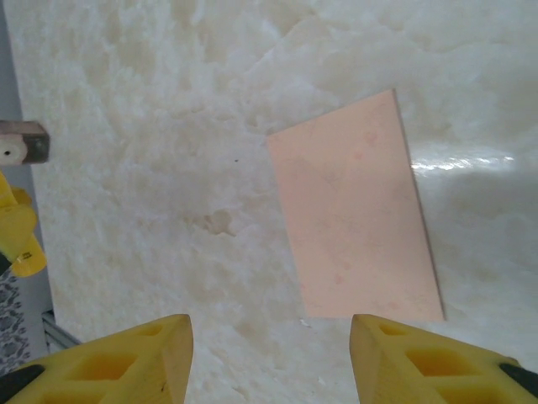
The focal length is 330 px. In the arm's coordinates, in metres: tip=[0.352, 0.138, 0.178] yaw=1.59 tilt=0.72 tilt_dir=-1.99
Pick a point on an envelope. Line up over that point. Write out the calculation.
Envelope: at (350, 204)
Where the gripper would land: (421, 225)
Error right in the picture ≈ -0.052 m
Error up in the picture ≈ 0.010 m
Picture right, in the arm's axes = (cos(yaw), sin(yaw)) = (cos(1.59), sin(1.59)) = (-0.019, 1.000)
Picture up, in the arm's axes = (-sin(yaw), cos(yaw)) = (-1.000, -0.019)
Move = error right × picture right + error up × picture up = -0.052 × (-0.019, 1.000) + 0.010 × (-1.000, -0.019) = (-0.009, -0.052) m
Target = tip + move = (0.352, 0.138) + (-0.009, -0.052) = (0.343, 0.086) m
Length of the move = √((-0.009)² + (-0.052)²) = 0.053 m
Lined up to begin with (within 0.02 m)? 0.053 ≥ 0.02, so no
